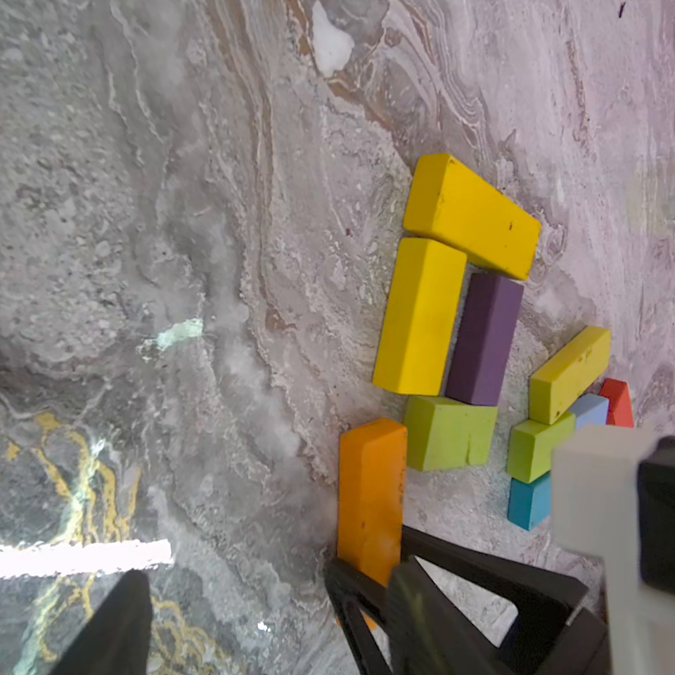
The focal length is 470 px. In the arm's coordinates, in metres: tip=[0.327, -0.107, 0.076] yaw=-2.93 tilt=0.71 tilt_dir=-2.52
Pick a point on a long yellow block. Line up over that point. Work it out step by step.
Long yellow block: pixel (460, 212)
Where the gripper would land: (142, 463)
Error right in the picture ≈ 0.138 m
Error up in the picture ≈ 0.071 m
Picture right, in the arm's axes = (cos(yaw), sin(yaw)) = (cos(-2.93), sin(-2.93)) = (-0.978, -0.210)
Picture up, in the arm's axes = (-sin(yaw), cos(yaw)) = (0.210, -0.978)
Move = error right * picture right + error up * picture up = 0.138 * (-0.978, -0.210) + 0.071 * (0.210, -0.978) = (-0.120, -0.098) m
Target = tip + move = (0.327, -0.107) + (-0.120, -0.098) = (0.207, -0.205) m
Length of the move = sqrt((-0.120)^2 + (-0.098)^2) = 0.155 m
Lined up before moving (within 0.02 m)? 0.155 >= 0.02, so no
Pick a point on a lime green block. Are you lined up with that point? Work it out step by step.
Lime green block: pixel (451, 429)
Where the gripper would land: (142, 463)
Error right in the picture ≈ 0.146 m
Error up in the picture ≈ -0.024 m, ignoring height (the point only appears above the landing spot because of the viewpoint)
Picture right, in the arm's axes = (cos(yaw), sin(yaw)) = (cos(-2.93), sin(-2.93)) = (-0.978, -0.210)
Picture up, in the arm's axes = (-sin(yaw), cos(yaw)) = (0.210, -0.978)
Move = error right * picture right + error up * picture up = 0.146 * (-0.978, -0.210) + (-0.024) * (0.210, -0.978) = (-0.148, -0.007) m
Target = tip + move = (0.327, -0.107) + (-0.148, -0.007) = (0.179, -0.114) m
Length of the move = sqrt((-0.148)^2 + (-0.007)^2) = 0.148 m
Lined up (within 0.02 m)? 0.148 >= 0.02, so no
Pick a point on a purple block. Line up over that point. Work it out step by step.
Purple block: pixel (489, 320)
Where the gripper would land: (142, 463)
Error right in the picture ≈ 0.173 m
Error up in the picture ≈ 0.022 m
Picture right, in the arm's axes = (cos(yaw), sin(yaw)) = (cos(-2.93), sin(-2.93)) = (-0.978, -0.210)
Picture up, in the arm's axes = (-sin(yaw), cos(yaw)) = (0.210, -0.978)
Move = error right * picture right + error up * picture up = 0.173 * (-0.978, -0.210) + 0.022 * (0.210, -0.978) = (-0.165, -0.058) m
Target = tip + move = (0.327, -0.107) + (-0.165, -0.058) = (0.162, -0.165) m
Length of the move = sqrt((-0.165)^2 + (-0.058)^2) = 0.175 m
Lined up before moving (within 0.02 m)? 0.175 >= 0.02, so no
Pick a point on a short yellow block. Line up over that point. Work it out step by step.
Short yellow block: pixel (578, 365)
Where the gripper would land: (142, 463)
Error right in the picture ≈ 0.292 m
Error up in the picture ≈ -0.021 m, ignoring height (the point only appears above the landing spot because of the viewpoint)
Picture right, in the arm's axes = (cos(yaw), sin(yaw)) = (cos(-2.93), sin(-2.93)) = (-0.978, -0.210)
Picture up, in the arm's axes = (-sin(yaw), cos(yaw)) = (0.210, -0.978)
Move = error right * picture right + error up * picture up = 0.292 * (-0.978, -0.210) + (-0.021) * (0.210, -0.978) = (-0.290, -0.041) m
Target = tip + move = (0.327, -0.107) + (-0.290, -0.041) = (0.037, -0.148) m
Length of the move = sqrt((-0.290)^2 + (-0.041)^2) = 0.293 m
Lined up before moving (within 0.02 m)? 0.293 >= 0.02, so no
